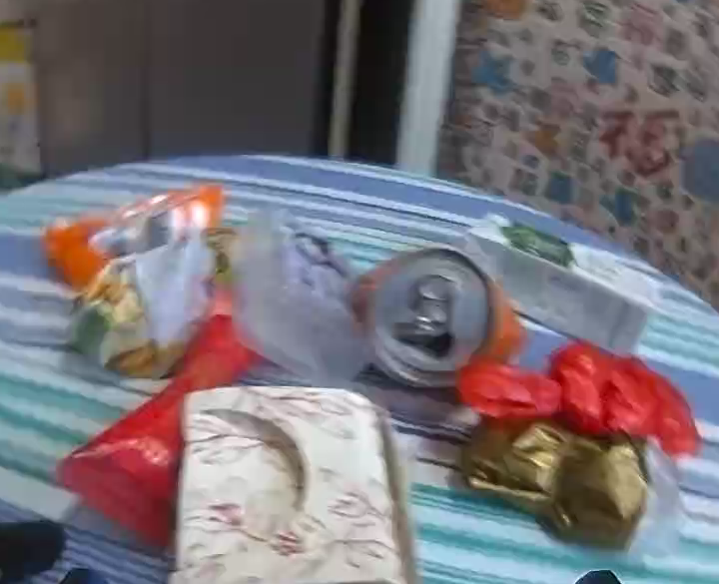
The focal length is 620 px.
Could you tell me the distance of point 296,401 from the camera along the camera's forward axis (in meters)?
0.199

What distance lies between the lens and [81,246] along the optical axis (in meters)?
0.321

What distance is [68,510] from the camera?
0.653 feet

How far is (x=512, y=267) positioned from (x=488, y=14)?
2.231ft

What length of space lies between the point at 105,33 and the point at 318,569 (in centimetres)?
137.1

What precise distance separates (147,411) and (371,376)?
0.375 ft

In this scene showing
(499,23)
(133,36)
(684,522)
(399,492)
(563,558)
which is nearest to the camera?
(399,492)

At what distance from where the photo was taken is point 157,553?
0.622 feet

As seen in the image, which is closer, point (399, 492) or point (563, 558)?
point (399, 492)

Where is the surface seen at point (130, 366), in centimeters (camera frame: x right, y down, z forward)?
(-10.4, 3.2, 26.5)

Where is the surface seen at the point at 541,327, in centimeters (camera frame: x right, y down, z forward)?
(10.6, 1.9, 35.0)

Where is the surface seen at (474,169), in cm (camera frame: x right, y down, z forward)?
(18.9, -20.7, 100.0)

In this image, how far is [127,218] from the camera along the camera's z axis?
0.345 metres

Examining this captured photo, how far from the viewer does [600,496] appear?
8.18 inches

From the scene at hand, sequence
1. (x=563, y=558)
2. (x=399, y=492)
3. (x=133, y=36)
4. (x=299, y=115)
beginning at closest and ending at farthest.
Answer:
(x=399, y=492)
(x=563, y=558)
(x=299, y=115)
(x=133, y=36)

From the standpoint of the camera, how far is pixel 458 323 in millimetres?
249

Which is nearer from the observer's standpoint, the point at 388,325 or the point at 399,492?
the point at 399,492

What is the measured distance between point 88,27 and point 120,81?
0.170 m

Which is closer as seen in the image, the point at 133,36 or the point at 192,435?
the point at 192,435

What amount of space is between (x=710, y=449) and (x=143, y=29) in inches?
49.51

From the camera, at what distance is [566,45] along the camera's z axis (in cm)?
83.8

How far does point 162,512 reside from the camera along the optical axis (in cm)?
18.8

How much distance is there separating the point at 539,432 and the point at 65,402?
0.664 feet
